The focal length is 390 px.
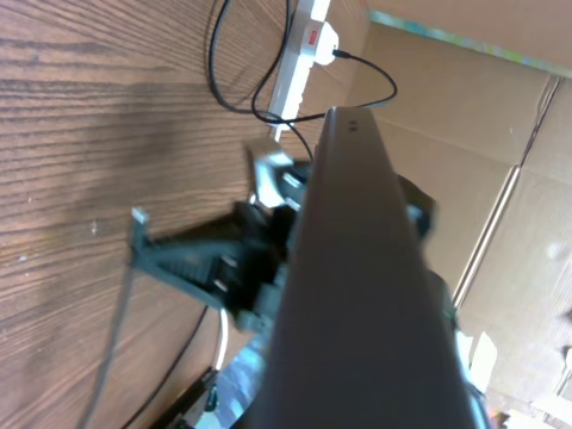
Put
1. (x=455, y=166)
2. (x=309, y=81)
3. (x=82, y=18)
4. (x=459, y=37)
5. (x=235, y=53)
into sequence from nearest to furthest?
(x=82, y=18), (x=235, y=53), (x=309, y=81), (x=459, y=37), (x=455, y=166)

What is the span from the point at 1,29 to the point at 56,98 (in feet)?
0.157

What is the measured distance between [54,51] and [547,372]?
3.774 ft

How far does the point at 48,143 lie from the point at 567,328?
1089 millimetres

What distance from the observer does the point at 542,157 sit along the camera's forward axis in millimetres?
835

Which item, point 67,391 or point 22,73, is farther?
point 67,391

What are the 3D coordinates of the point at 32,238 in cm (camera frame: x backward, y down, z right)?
(-27.9, 1.7, -17.2)

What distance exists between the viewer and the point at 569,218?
83.6 cm

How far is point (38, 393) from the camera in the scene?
0.339 metres

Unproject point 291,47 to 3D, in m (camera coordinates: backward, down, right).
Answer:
(-0.528, -0.228, 0.008)

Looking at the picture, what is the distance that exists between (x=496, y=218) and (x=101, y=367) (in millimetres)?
858

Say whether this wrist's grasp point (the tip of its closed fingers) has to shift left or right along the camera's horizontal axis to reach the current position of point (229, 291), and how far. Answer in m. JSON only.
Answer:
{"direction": "left", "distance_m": 0.049}

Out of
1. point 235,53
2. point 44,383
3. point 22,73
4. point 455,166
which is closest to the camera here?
point 22,73

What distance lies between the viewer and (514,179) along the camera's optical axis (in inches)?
33.98

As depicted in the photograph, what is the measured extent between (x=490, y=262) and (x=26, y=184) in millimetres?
945

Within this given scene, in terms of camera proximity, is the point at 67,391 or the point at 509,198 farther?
the point at 509,198

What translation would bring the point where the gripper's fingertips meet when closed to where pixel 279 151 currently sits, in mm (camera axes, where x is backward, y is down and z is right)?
(-180, -78, -12)

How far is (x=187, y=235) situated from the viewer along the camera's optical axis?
11.26 inches

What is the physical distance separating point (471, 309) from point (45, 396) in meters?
0.909

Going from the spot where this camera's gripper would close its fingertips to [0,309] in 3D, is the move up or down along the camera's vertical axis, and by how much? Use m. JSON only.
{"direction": "down", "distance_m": 0.030}

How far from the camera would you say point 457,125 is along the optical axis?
89.1 centimetres

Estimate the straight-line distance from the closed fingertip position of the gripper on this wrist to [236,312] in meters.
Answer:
0.205

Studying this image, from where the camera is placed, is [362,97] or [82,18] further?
[362,97]

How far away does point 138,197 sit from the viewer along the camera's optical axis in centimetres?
36.7

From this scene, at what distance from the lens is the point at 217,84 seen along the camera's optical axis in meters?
0.416

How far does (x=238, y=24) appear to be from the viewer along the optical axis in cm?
41.2

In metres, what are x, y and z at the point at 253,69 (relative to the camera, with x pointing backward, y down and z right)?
(-0.475, -0.176, -0.039)
